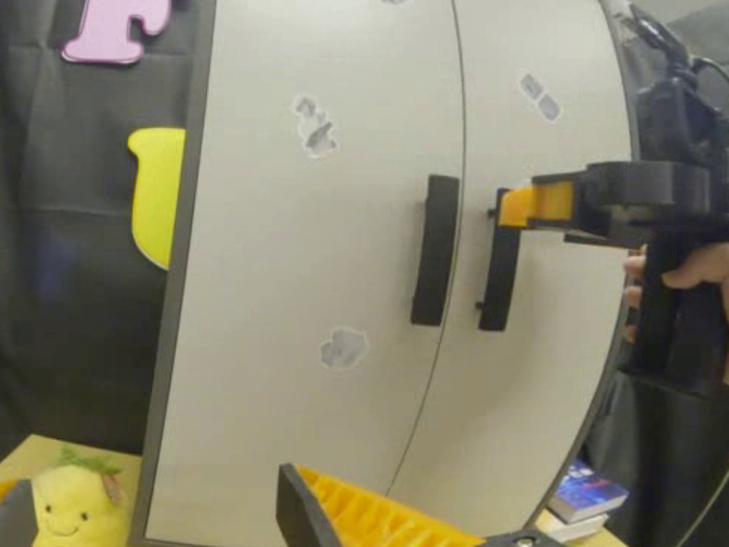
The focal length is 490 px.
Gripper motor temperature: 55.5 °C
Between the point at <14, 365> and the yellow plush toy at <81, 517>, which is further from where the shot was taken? The point at <14, 365>
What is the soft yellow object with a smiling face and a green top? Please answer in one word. Plush
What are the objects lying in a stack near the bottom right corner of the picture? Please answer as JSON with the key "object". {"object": "books"}
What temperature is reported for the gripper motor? 55.5 °C
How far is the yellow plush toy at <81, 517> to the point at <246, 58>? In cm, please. 64.1 centimeters
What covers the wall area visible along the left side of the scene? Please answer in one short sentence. The area is covered with dark, wrinkled fabric.
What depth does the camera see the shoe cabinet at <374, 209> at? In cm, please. 46.9 centimeters
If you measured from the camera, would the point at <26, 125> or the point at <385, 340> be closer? The point at <385, 340>
